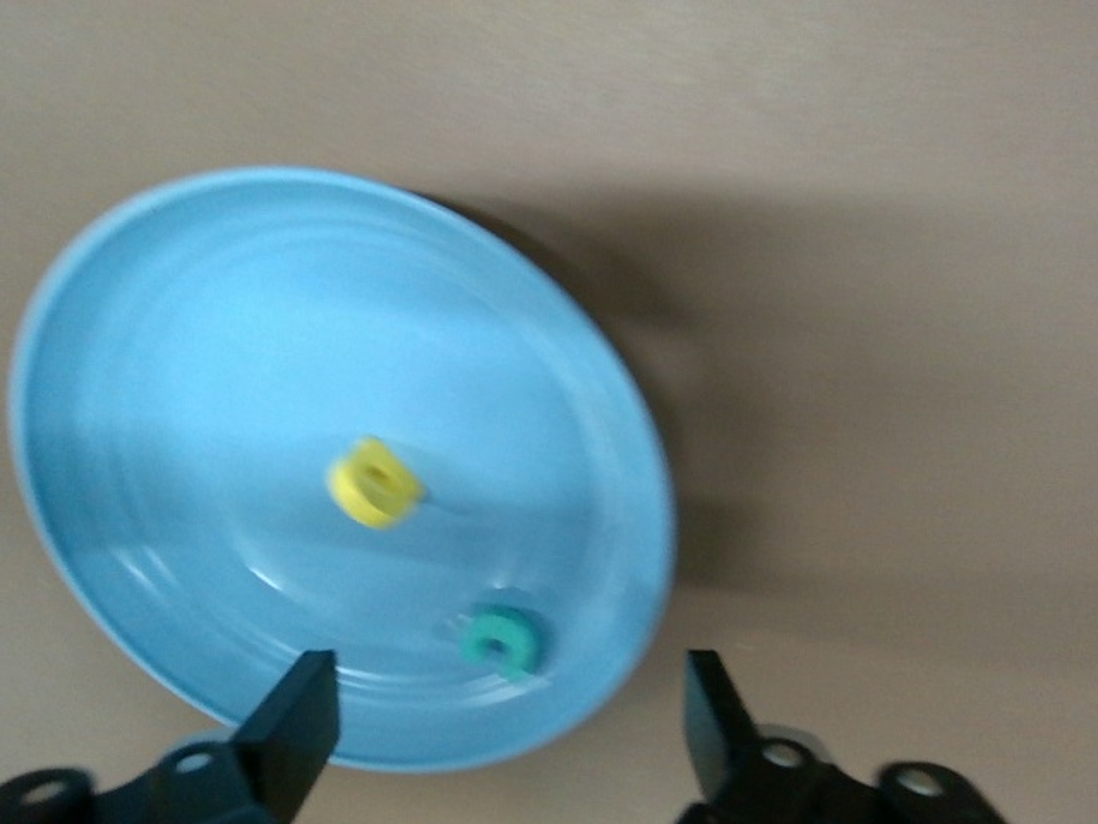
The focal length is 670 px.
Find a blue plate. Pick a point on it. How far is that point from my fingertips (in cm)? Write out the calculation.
Where the fingertips would meet: pixel (512, 671), depth ≈ 16.4 cm
Blue plate: pixel (246, 321), depth ≈ 19.8 cm
Ahead = object depth − fingertip depth = 19.8 − 16.4 = 3.4 cm
Right of the fingertips ≈ -8.2 cm
Down from the fingertips ≈ -9.1 cm
Straight-line distance = √(ahead² + right² + down²) = √(3.4² + (-8.2)² + (-9.1)²) = 12.7 cm
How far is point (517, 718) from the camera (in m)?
0.227
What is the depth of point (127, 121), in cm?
18.0
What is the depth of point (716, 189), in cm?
17.1
